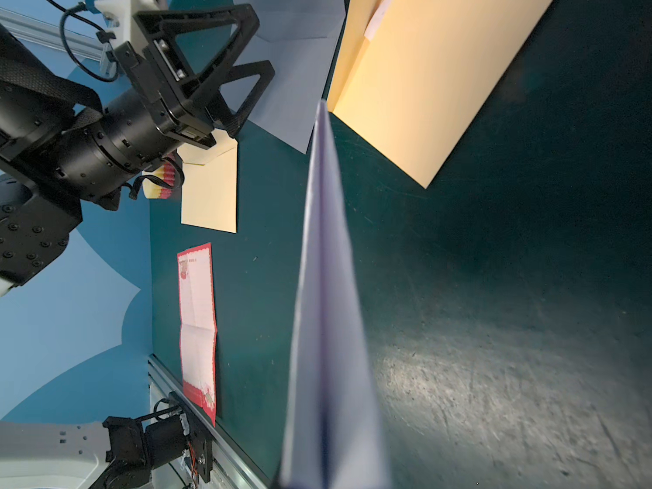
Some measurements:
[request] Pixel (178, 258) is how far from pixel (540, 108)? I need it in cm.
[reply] 55.7 cm
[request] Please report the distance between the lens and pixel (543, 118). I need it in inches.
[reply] 5.9 in
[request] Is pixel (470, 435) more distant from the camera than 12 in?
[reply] nope
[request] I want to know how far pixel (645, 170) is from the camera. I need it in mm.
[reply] 127 mm
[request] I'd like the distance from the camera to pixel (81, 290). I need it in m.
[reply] 0.631 m
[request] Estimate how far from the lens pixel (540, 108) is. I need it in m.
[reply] 0.150 m
